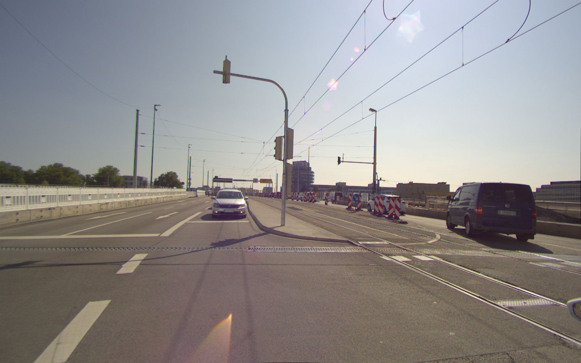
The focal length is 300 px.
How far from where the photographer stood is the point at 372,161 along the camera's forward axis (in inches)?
1506

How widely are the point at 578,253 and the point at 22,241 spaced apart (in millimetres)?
14834

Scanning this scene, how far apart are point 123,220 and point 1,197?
420 centimetres

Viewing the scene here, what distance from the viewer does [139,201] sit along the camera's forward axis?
26.5m

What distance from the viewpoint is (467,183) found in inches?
452

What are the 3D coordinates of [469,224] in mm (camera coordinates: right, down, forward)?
(6234, 1391, 10521)

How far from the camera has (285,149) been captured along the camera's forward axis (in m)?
11.6

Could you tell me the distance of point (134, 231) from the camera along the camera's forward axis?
32.6 feet

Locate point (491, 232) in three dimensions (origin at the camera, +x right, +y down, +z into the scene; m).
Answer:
(7.91, 1.85, 11.86)

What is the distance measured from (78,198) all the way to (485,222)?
1979 centimetres

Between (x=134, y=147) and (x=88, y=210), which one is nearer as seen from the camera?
(x=88, y=210)

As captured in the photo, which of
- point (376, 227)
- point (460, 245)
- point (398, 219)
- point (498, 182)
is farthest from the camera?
point (398, 219)

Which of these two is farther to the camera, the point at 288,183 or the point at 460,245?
the point at 288,183

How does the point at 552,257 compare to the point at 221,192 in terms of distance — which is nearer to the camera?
the point at 552,257

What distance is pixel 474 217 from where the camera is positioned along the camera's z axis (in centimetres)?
1008

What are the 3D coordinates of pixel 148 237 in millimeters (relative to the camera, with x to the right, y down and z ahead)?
(-4206, 1514, 8677)

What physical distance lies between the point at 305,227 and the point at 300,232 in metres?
1.40

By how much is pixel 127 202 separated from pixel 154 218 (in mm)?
11693

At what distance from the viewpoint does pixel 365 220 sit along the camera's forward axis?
1423cm

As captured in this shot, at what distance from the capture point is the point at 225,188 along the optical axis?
54.6ft

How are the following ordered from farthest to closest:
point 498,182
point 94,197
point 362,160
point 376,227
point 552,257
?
point 362,160, point 94,197, point 376,227, point 498,182, point 552,257

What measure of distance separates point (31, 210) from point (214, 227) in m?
8.66

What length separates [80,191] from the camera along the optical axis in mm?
17219
